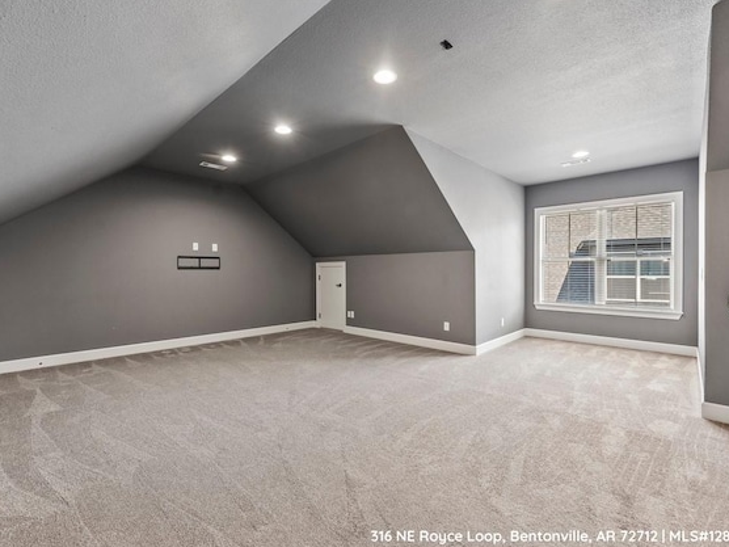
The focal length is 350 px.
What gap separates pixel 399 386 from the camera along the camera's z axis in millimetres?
3594

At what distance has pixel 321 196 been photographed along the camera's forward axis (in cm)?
538

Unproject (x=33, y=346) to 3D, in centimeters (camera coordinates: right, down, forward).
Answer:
(-401, 89, 428)

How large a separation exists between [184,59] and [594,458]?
3362mm

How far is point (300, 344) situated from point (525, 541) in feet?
14.4

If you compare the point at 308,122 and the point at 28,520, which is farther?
the point at 308,122

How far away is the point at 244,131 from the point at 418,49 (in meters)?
2.10

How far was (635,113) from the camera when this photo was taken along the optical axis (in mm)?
3275

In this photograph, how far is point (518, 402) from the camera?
315 centimetres

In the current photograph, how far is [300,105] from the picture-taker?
3068mm

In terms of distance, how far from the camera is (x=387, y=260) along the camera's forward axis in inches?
236

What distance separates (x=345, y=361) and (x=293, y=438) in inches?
82.6

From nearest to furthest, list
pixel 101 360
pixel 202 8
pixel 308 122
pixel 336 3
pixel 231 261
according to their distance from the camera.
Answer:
pixel 202 8
pixel 336 3
pixel 308 122
pixel 101 360
pixel 231 261

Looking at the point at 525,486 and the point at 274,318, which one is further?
the point at 274,318

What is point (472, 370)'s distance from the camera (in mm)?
4120

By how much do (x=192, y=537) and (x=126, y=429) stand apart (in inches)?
57.9

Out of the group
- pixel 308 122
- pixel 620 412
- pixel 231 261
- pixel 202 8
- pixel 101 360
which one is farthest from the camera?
pixel 231 261

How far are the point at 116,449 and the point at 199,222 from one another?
3.98 metres

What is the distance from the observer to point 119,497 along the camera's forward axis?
1.86 meters

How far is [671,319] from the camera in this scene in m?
4.79

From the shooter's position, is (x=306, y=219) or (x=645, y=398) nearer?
(x=645, y=398)

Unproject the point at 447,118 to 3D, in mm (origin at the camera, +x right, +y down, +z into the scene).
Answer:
(807, -1500, 3415)

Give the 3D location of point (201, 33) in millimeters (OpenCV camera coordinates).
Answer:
(-782, -1150, 1695)
